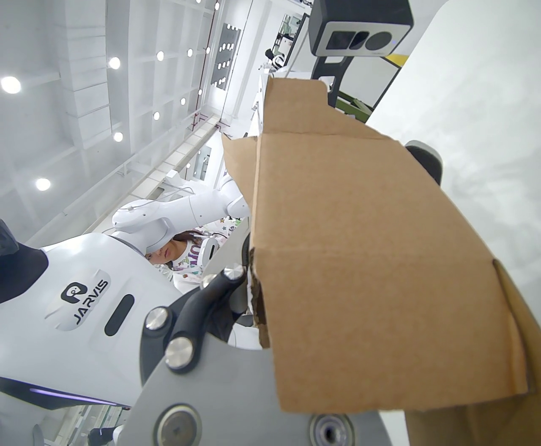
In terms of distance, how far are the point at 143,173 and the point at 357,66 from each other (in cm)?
575.4

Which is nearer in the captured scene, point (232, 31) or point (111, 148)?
point (111, 148)

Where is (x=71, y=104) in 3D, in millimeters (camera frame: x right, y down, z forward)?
(-3687, -1944, 3505)

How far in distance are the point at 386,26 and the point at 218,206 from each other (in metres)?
0.479

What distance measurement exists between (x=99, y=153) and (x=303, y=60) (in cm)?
485.7

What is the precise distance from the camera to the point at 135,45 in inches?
154.90

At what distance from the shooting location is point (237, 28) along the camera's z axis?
17.972 feet

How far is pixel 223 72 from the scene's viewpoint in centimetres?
607.6

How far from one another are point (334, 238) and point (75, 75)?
5.344m

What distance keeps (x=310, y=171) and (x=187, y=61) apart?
7.108 m

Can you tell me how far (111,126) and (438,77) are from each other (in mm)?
5725

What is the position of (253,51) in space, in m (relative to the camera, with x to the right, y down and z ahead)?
(-0.393, -4.397, 5.518)

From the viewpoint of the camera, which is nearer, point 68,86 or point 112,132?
point 68,86

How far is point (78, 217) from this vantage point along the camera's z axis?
401.2 centimetres

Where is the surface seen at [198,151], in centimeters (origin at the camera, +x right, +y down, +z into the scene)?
(-210.4, -174.3, 610.3)

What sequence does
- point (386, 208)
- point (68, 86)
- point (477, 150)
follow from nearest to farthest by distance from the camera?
point (386, 208) < point (477, 150) < point (68, 86)

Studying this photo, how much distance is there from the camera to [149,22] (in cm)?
397.0

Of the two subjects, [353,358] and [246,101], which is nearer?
[353,358]

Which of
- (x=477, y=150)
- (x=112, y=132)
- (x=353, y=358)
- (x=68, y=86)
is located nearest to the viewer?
(x=353, y=358)

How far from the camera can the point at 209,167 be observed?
6.083m

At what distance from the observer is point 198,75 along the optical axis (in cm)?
608.7

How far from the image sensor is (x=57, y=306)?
0.878 feet

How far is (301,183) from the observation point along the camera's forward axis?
80 mm
